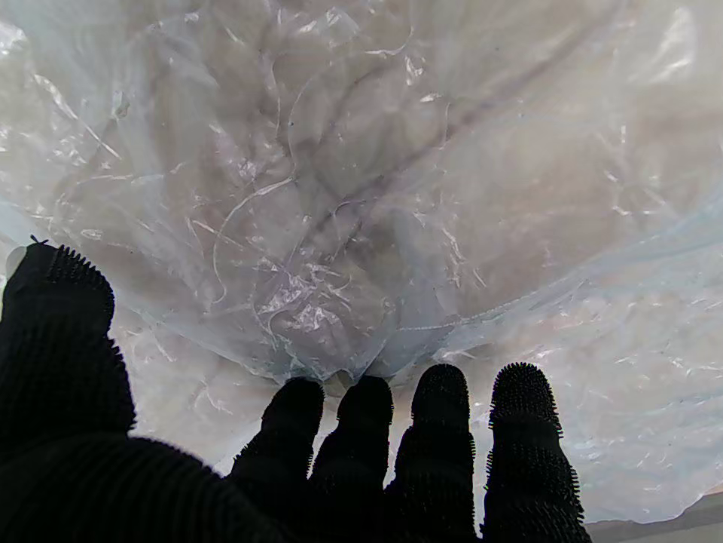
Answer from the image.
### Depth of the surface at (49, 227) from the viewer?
10.7cm

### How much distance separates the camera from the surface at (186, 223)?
11.1cm

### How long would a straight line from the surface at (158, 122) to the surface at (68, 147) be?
2.5cm

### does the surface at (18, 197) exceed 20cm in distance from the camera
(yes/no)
No

